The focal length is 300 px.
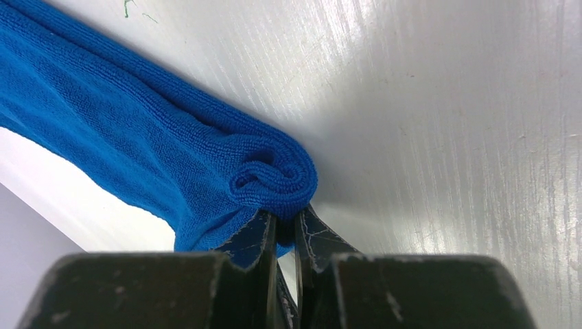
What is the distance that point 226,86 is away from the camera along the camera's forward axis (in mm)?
126

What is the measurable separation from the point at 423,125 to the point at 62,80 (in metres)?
0.186

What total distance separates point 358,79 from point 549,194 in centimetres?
7.3

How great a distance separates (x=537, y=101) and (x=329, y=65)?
60 millimetres

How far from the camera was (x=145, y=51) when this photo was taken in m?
0.134

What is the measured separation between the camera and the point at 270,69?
0.365 feet

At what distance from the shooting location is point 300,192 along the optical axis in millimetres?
124

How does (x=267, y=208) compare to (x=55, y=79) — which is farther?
(x=55, y=79)

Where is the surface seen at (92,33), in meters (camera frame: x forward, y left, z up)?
(0.141, 0.094, 0.063)

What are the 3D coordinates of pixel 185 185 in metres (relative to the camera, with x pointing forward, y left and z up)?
(0.168, 0.059, -0.011)

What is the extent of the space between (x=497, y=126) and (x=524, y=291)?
0.089 meters

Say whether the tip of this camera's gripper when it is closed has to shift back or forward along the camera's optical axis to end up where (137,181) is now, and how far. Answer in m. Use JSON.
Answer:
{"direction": "forward", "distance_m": 0.061}

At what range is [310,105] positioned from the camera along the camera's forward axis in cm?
11.4

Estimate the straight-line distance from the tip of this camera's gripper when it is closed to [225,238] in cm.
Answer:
5.0

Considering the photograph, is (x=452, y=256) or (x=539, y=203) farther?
(x=539, y=203)

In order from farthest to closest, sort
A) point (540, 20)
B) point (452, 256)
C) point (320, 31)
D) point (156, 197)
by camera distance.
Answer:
point (156, 197)
point (320, 31)
point (540, 20)
point (452, 256)

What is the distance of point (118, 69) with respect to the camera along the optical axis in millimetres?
143

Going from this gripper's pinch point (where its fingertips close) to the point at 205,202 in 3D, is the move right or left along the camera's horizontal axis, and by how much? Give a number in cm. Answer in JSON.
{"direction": "left", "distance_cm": 4.7}

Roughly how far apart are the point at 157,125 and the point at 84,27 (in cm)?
5.6

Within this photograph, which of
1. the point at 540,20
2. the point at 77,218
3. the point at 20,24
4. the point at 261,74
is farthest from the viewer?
the point at 77,218

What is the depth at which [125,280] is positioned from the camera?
0.033 metres

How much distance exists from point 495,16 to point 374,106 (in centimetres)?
4.1

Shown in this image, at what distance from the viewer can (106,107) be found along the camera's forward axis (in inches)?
6.42

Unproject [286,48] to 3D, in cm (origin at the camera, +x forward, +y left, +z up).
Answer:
(10.2, 0.1, 4.1)

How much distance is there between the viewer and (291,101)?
117mm

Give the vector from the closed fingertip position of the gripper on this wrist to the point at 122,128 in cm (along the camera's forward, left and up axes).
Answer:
(1.8, 9.3, 3.8)
